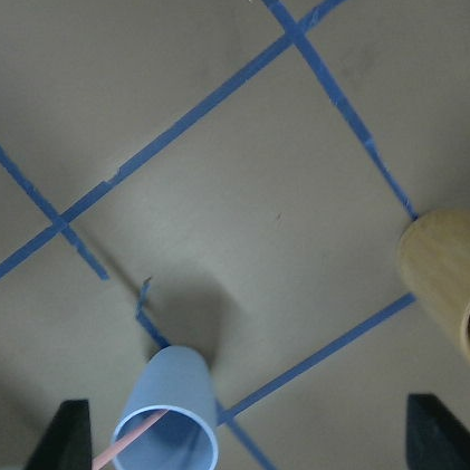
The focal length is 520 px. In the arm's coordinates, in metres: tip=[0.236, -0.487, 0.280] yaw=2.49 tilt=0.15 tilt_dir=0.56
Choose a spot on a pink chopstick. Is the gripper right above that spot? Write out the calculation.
Pink chopstick: pixel (128, 439)
Going straight down, the gripper lands at: (238, 211)
Gap right in the image: about -0.083 m
Gap up in the image: about -0.150 m
Image right, in the arm's axes = (cos(yaw), sin(yaw)) = (cos(2.49), sin(2.49)) = (-0.795, 0.606)
Image up, in the arm's axes = (-sin(yaw), cos(yaw)) = (-0.606, -0.795)
Move = gap right * image right + gap up * image up = -0.083 * (-0.795, 0.606) + (-0.150) * (-0.606, -0.795) = (0.157, 0.069) m
New position = tip + move = (0.236, -0.487) + (0.157, 0.069) = (0.393, -0.418) m
Length of the move = sqrt(0.157^2 + 0.069^2) = 0.171 m
Lined up (within 0.02 m)? 0.171 >= 0.02, so no
